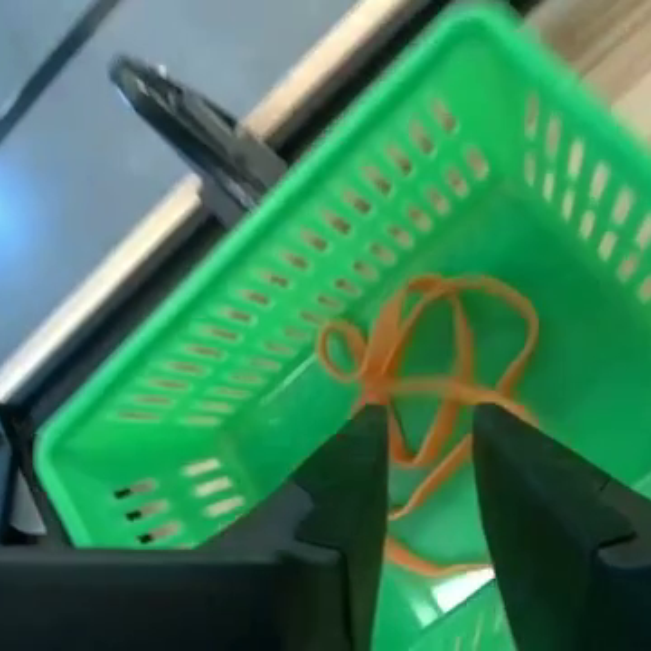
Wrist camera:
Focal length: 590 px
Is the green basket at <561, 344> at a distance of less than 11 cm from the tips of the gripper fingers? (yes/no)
Yes
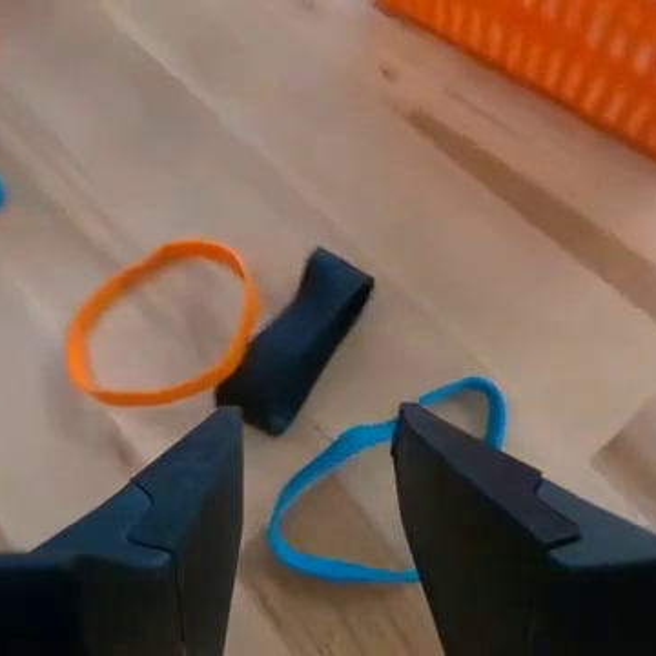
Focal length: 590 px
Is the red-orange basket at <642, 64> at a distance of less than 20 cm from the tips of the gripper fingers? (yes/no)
Yes
